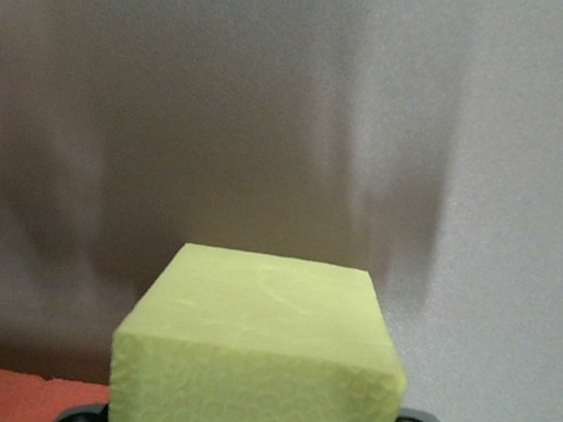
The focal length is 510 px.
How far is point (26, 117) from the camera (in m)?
0.15
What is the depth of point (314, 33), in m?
0.14
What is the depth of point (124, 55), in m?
0.14
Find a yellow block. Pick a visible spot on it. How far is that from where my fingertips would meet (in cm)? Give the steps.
Where the fingertips would meet: pixel (257, 395), depth ≈ 16.4 cm
Yellow block: pixel (260, 381), depth ≈ 10.1 cm
Forward = object depth - fingertip depth = 10.1 - 16.4 = -6.3 cm
Right of the fingertips ≈ 0.5 cm
Down from the fingertips ≈ -2.7 cm
Straight-line distance = √(forward² + right² + down²) = √((-6.3)² + 0.5² + (-2.7)²) = 6.9 cm
